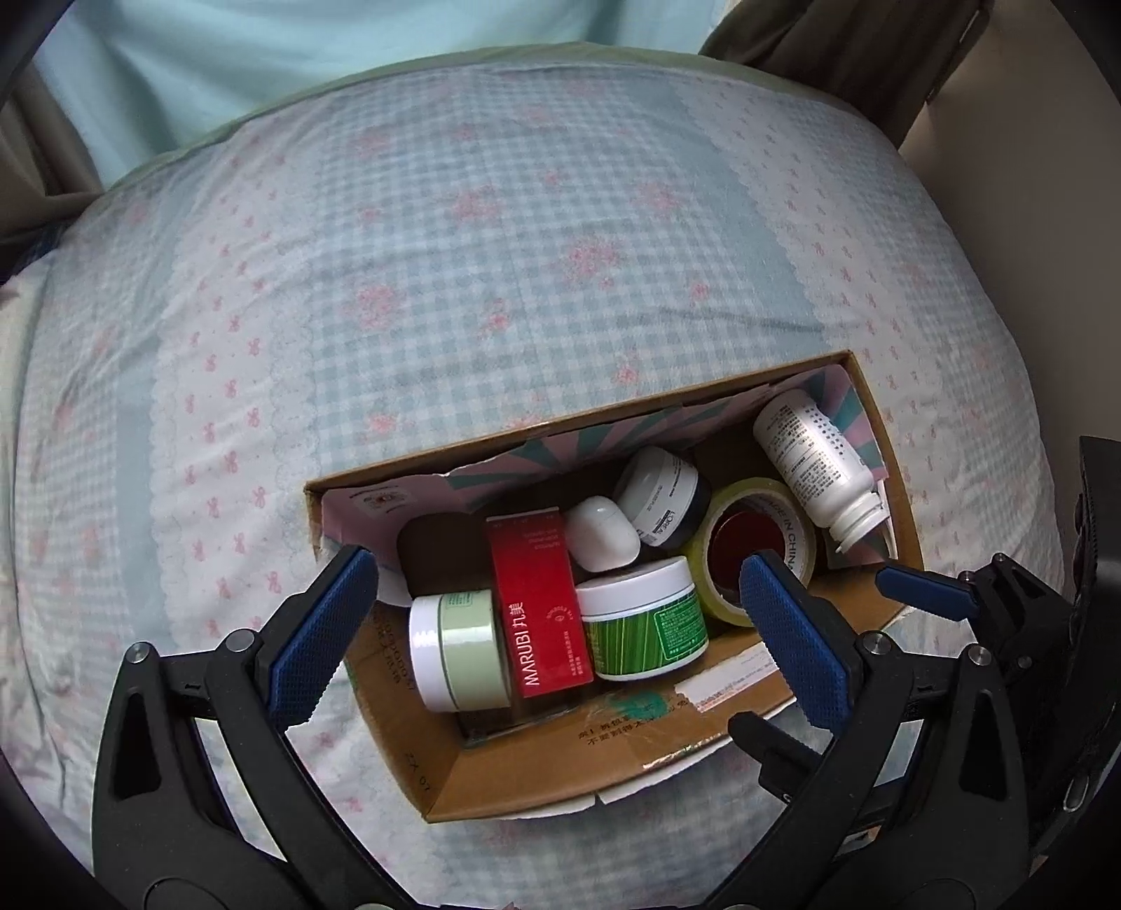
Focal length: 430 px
If the wrist camera were rolled a full turn about its viewing axis before the shot, which side of the white bottle at (815, 466) would the white lid appear on, right or left?
Answer: left
If a vertical line swept across the image from left to right, which would it hit last: the white bottle at (815, 466) or the white lid?
Answer: the white bottle
If the photo is flipped horizontally, on which side of the pale green jar at (459, 648) would the black-and-white jar at (658, 498) appear: right or left?
Answer: left
Which side edge of the image does the pale green jar at (459, 648) fail to be nearer to than the tape roll, right or left?
Answer: right
